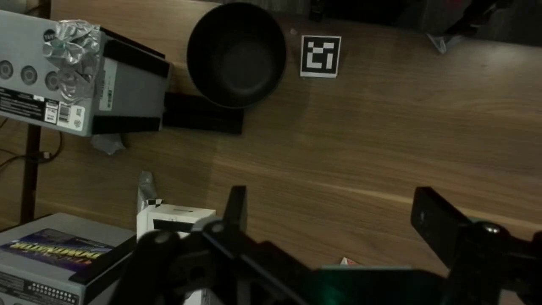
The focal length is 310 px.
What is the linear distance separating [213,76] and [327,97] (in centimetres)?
21.5

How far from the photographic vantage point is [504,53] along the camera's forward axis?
1.685 feet

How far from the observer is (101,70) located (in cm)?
41.5

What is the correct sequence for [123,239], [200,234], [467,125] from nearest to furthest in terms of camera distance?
[200,234] < [467,125] < [123,239]

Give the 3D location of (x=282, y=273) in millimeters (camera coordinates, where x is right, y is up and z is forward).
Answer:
(3, -32, 85)

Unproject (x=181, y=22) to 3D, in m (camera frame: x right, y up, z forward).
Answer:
(-0.176, 0.254, 0.598)

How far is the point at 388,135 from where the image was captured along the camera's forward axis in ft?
1.822

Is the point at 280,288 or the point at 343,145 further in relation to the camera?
the point at 343,145

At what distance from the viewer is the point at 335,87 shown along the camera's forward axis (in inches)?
22.18

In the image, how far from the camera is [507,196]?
0.532 meters

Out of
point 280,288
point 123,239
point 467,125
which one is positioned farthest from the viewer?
point 123,239

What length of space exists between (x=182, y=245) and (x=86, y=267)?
48.5cm

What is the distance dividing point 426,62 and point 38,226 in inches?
30.67

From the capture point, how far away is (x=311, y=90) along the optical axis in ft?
1.873

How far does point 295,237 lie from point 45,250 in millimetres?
433

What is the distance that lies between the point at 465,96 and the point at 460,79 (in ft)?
0.100

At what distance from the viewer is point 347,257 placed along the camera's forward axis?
0.588 meters

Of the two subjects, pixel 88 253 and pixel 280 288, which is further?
pixel 88 253

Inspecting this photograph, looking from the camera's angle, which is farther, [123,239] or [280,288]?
[123,239]

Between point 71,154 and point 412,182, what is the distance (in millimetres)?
688

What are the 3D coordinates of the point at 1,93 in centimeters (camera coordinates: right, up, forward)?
(-37.3, 8.4, 42.8)

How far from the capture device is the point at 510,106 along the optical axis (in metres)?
0.519

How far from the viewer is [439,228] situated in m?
0.135
